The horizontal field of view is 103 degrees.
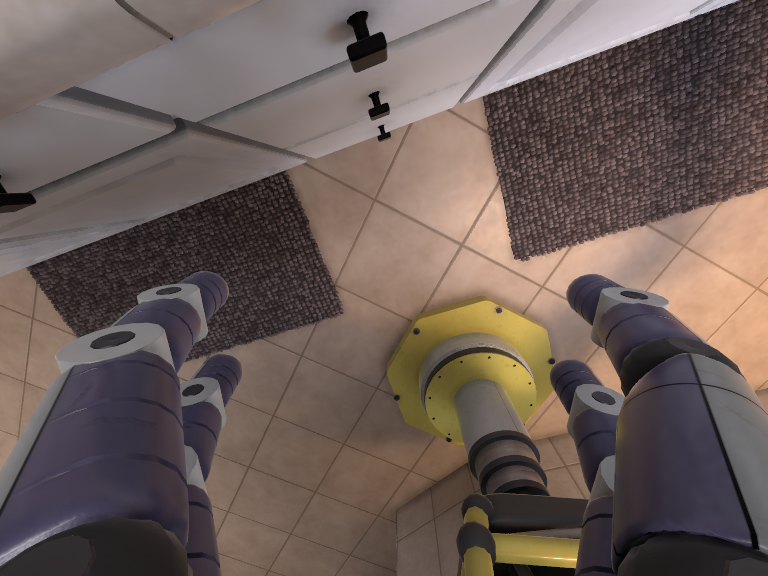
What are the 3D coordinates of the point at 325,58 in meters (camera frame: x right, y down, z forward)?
(-0.053, -0.207, 0.276)

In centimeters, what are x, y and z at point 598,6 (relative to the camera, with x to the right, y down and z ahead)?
(27.8, -36.5, 39.7)

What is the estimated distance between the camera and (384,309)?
1055mm

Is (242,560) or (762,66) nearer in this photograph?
(762,66)

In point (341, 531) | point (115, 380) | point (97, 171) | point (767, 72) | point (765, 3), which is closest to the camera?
point (115, 380)

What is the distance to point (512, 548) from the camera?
1.378 ft

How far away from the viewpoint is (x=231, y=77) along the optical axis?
0.252 meters

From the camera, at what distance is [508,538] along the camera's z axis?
1.410ft

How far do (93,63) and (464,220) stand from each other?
885 millimetres

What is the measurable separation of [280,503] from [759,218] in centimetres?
203.4

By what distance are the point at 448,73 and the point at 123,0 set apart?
1.405 ft

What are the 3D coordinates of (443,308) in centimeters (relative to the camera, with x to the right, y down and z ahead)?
(20.0, 6.9, 102.7)

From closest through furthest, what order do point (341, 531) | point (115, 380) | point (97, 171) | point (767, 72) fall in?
1. point (115, 380)
2. point (97, 171)
3. point (767, 72)
4. point (341, 531)

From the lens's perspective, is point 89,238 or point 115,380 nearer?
point 115,380

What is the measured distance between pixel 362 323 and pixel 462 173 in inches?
22.83

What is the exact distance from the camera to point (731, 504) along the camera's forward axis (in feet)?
0.161

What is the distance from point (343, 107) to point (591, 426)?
0.468 m

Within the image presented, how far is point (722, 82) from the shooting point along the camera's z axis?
804 millimetres

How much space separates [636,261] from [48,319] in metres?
2.025

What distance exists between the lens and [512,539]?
42.9 centimetres

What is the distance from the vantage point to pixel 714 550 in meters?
0.044

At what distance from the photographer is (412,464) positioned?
1.279 m

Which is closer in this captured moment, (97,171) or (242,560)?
(97,171)
